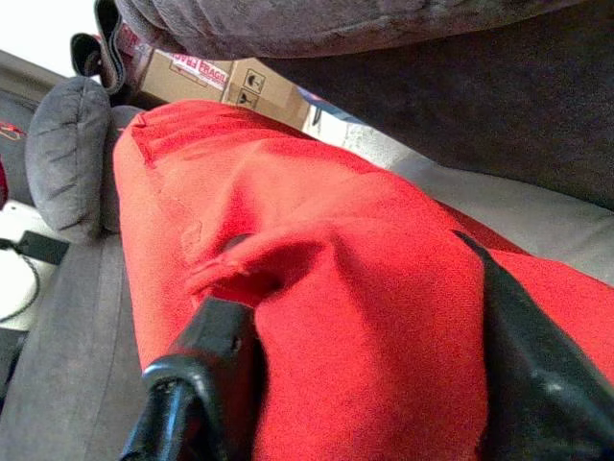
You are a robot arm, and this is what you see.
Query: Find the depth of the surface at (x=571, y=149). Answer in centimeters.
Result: 25.1 centimeters
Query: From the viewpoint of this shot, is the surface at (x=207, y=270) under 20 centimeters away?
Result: yes
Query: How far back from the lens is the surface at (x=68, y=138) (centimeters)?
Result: 60.1 centimeters
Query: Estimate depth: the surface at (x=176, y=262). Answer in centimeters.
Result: 11.8 centimeters
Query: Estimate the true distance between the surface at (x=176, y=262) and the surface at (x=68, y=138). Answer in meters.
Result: 0.603 meters
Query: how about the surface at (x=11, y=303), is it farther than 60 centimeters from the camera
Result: yes
